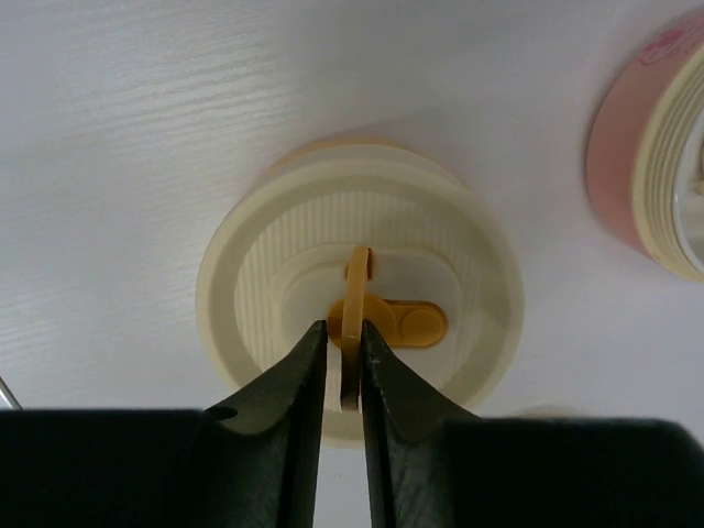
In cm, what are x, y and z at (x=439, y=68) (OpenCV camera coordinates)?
(3.7, -8.4, 18.1)

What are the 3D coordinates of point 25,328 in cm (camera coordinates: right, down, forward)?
(-16.4, 3.1, 21.4)

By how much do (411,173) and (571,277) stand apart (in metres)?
0.133

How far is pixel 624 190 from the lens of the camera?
0.575ft

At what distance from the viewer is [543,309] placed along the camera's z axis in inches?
9.33

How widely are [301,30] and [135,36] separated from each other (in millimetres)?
65

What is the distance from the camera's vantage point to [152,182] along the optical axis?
19.0cm

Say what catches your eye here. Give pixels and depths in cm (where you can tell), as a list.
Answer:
- cream lid [264, 286]: 14.7 cm
- ring handle [358, 281]

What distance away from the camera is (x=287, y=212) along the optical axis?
0.449ft

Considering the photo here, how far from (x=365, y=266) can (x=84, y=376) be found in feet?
0.605

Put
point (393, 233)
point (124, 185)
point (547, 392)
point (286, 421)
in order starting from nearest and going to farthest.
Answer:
1. point (286, 421)
2. point (393, 233)
3. point (124, 185)
4. point (547, 392)

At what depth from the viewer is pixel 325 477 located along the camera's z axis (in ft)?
0.907

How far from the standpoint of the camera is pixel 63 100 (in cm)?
17.4

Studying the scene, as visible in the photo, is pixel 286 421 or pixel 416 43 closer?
pixel 286 421

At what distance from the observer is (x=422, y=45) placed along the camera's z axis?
6.97 inches

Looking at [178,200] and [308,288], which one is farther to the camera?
[178,200]

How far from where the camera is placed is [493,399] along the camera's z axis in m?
0.261

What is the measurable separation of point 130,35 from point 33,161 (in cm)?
6.9
